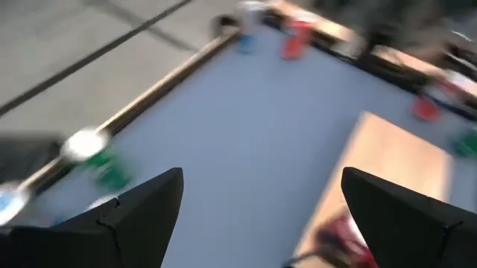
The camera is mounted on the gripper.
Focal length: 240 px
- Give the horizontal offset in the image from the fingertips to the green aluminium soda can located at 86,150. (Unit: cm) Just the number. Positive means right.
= -24
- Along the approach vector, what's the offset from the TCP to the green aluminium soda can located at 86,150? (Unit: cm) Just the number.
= 23
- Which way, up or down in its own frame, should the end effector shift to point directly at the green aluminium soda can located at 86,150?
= down
